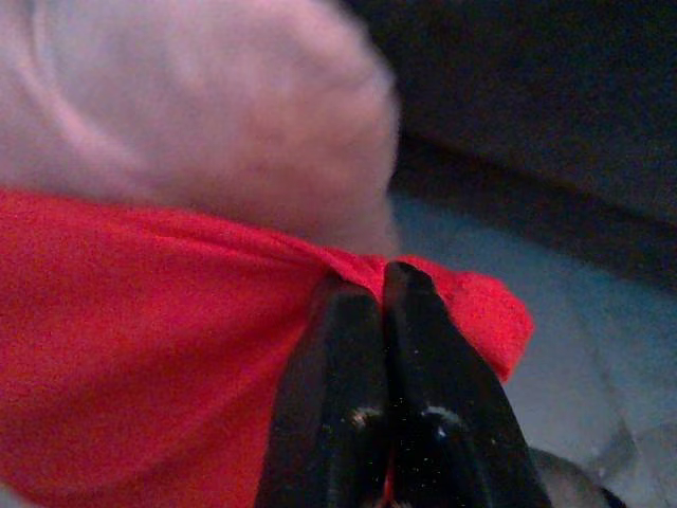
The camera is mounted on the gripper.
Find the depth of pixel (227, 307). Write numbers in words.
eleven centimetres
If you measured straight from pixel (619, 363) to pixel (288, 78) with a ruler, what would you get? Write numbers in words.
forty-three centimetres
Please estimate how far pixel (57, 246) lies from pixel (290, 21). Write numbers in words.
nine centimetres
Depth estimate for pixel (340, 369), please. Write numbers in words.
six centimetres
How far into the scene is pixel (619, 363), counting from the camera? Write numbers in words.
forty-one centimetres
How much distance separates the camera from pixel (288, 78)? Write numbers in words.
twelve centimetres
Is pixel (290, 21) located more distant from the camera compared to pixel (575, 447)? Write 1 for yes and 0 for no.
0
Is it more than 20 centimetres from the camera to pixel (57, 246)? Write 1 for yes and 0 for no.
0
